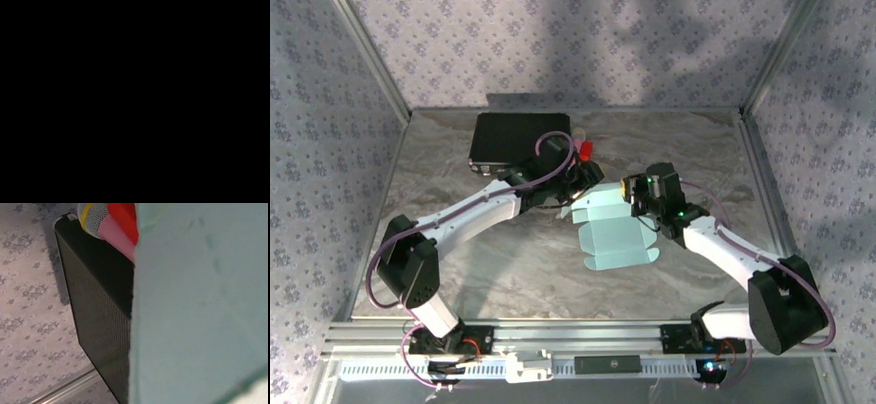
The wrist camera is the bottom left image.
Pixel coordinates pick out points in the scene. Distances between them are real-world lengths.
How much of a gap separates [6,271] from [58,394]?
44.2cm

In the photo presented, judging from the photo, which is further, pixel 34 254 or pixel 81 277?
pixel 34 254

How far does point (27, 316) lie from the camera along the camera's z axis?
642mm

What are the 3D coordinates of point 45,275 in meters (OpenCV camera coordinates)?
(-0.167, -0.052, 0.600)

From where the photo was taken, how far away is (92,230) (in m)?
0.35

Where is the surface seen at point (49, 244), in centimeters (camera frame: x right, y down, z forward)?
(-14.9, -10.4, 55.8)

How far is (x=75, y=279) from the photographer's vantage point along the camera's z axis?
42.3 cm

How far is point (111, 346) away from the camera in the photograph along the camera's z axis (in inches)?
16.38

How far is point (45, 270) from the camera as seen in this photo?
0.59 meters

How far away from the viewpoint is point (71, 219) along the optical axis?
39.7cm

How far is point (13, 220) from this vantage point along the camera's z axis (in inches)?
19.41

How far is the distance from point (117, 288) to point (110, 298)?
0.01 metres

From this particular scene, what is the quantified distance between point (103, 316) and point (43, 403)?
1.859 ft

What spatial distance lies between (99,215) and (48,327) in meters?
0.42

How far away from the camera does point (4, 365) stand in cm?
70.0

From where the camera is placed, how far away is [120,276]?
33.3cm

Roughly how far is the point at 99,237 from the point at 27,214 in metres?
0.20

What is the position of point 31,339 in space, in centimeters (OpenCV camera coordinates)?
(-22.4, 7.9, 69.4)

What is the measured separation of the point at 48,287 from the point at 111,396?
15.73 inches
